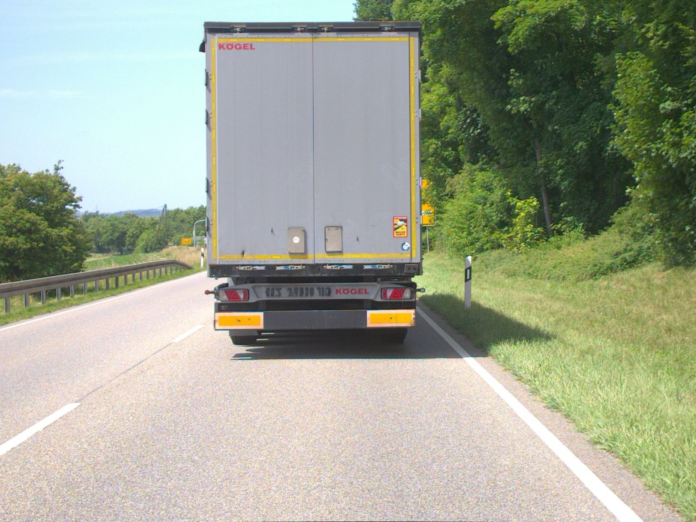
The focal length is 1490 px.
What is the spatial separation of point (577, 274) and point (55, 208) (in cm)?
1598

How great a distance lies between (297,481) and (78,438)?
8.61ft

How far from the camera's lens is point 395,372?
1643cm

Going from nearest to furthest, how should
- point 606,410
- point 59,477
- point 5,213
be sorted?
point 59,477, point 606,410, point 5,213

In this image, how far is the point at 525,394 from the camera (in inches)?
553

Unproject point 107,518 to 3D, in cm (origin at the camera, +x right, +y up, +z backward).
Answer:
(-129, -137, -800)

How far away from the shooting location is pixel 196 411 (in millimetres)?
12829

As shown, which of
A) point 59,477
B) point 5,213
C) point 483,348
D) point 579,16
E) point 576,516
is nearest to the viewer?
point 576,516

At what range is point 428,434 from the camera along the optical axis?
11.3 m

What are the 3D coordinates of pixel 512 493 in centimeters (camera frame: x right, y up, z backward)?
(97, -136, -879)

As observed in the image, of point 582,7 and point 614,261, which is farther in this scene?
point 582,7

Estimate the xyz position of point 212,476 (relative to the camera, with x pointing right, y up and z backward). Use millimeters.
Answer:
(-858, -1354, -9426)

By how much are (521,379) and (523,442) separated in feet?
15.0

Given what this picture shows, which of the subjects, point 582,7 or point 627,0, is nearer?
point 627,0

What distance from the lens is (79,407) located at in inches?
516

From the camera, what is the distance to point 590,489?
29.5 feet

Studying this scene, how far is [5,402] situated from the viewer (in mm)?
14047

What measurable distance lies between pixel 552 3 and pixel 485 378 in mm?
34339

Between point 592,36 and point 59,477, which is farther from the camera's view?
point 592,36

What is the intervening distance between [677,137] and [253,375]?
20.8m

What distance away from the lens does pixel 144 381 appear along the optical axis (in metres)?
15.4

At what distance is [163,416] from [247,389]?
6.97ft

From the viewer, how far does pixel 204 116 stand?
1691cm
